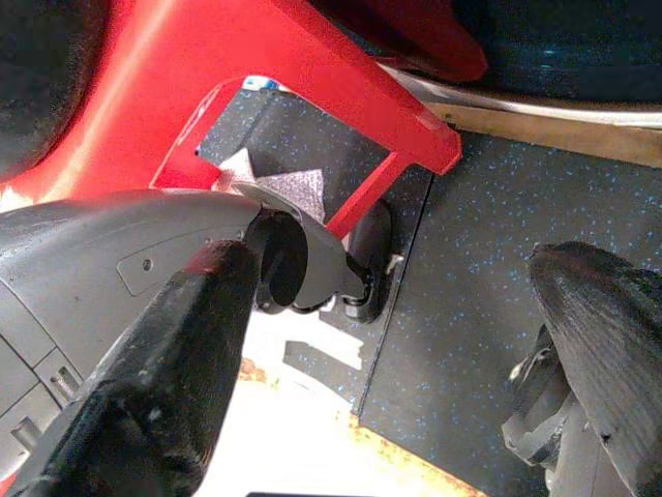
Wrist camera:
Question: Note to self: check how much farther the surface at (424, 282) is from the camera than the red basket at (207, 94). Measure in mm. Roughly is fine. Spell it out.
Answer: Three hundred thirty-one millimetres

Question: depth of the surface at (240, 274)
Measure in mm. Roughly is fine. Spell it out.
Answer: Eighty-two millimetres

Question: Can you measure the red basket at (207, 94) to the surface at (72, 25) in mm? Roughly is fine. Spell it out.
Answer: Eighty-seven millimetres

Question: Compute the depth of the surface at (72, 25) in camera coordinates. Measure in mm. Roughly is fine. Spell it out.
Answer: Two hundred forty-four millimetres

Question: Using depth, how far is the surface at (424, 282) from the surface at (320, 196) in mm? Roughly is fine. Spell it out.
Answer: Two hundred twenty-seven millimetres

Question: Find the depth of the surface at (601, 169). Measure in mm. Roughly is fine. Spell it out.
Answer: Five hundred twenty-one millimetres

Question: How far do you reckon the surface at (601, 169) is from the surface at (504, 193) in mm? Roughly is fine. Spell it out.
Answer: One hundred twenty millimetres

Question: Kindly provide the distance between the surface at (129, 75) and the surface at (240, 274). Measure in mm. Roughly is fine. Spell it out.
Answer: Two hundred thirty-one millimetres

